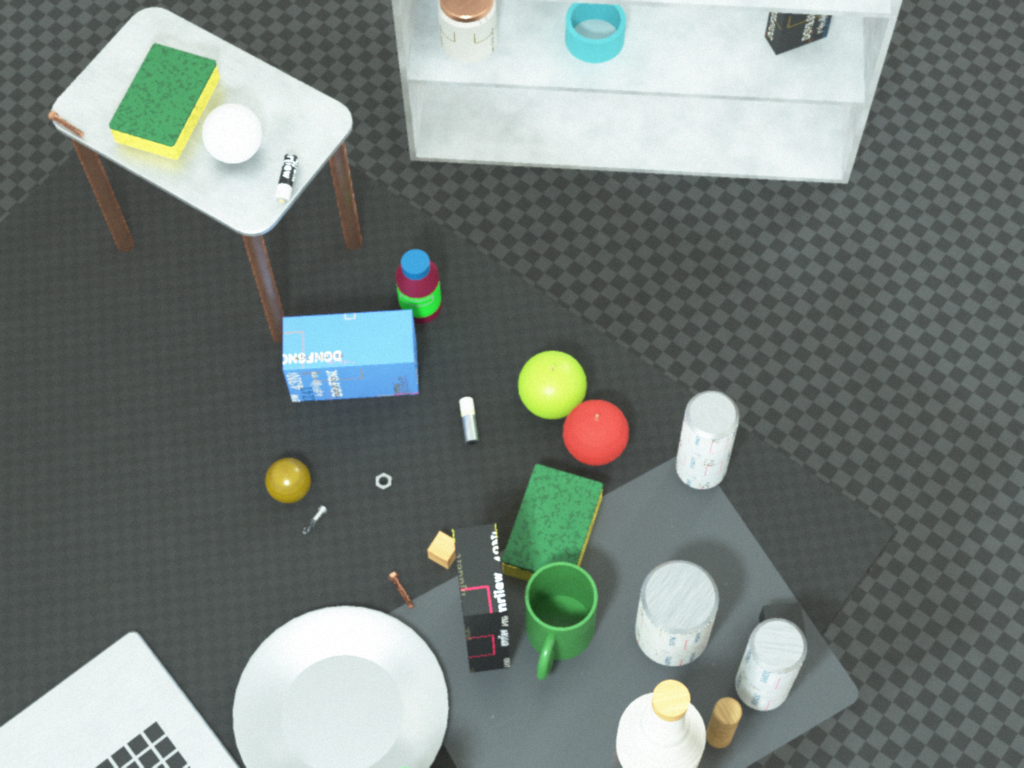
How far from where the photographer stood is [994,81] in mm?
2865

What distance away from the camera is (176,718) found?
5.508 feet

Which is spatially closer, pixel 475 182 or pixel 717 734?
pixel 717 734

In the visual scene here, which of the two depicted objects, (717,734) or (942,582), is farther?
(942,582)

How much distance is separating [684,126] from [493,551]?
1.407 meters

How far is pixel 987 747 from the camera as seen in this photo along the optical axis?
2.372 m

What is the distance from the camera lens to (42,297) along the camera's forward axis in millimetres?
1903

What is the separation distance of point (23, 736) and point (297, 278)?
57.0 cm

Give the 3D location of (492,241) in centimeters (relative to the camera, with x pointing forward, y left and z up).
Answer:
(274.1, 3.1, 22.8)

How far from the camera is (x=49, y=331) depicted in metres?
1.884

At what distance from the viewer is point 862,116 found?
8.572ft

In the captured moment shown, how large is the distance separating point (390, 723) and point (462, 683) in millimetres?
81

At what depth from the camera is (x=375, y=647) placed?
67.37 inches

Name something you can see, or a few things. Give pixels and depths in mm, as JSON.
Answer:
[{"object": "bottle", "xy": [660, 731], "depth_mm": 1425}]

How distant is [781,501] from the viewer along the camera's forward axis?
1.784 m

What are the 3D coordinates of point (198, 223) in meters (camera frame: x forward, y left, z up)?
(1.943, 0.355, 0.182)

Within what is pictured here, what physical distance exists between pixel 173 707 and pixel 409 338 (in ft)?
1.447

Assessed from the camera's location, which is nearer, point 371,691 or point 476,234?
point 371,691
